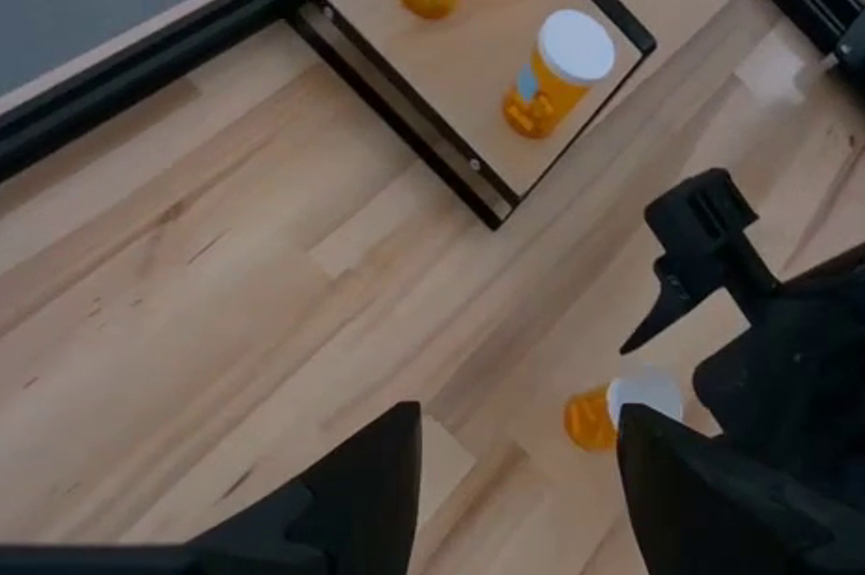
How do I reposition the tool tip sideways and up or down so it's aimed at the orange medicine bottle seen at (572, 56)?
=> 42mm to the right; 84mm up.
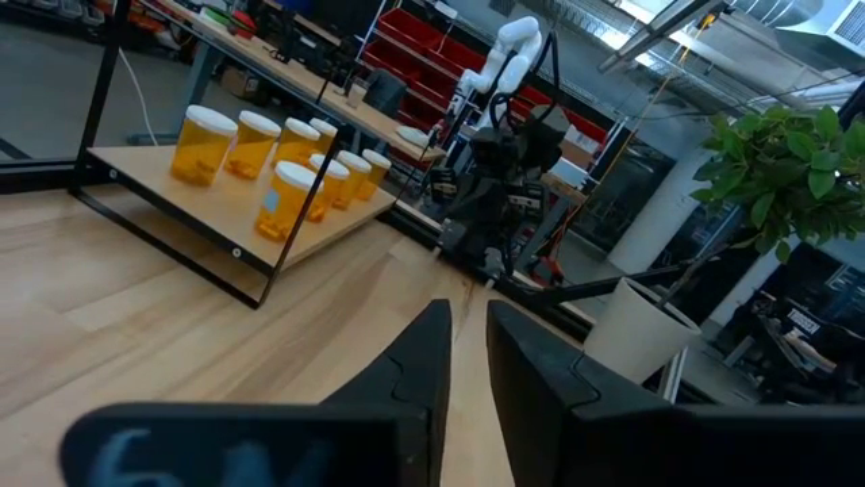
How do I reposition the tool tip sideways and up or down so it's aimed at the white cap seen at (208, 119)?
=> 218mm to the left; 30mm up.
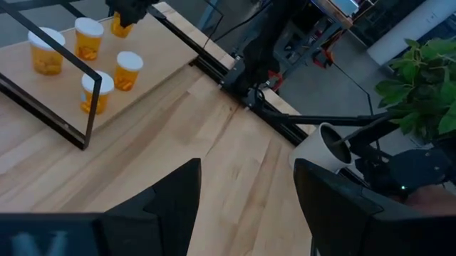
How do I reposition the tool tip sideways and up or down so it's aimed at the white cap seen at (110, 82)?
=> 203mm to the left; 2mm up.
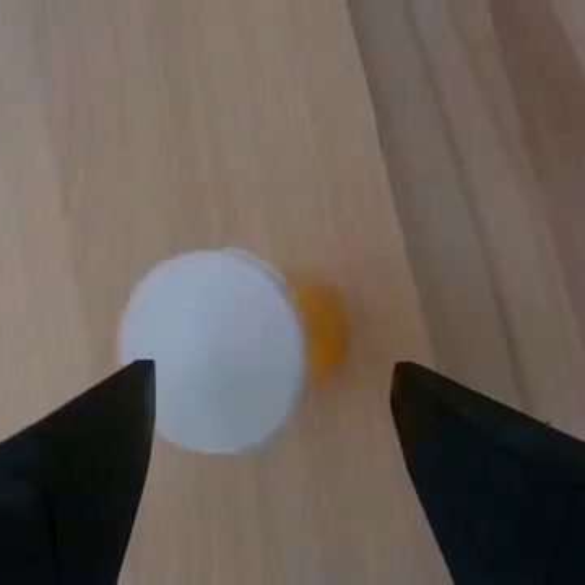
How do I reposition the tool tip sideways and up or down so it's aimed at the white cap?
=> 16mm to the left; 13mm up.
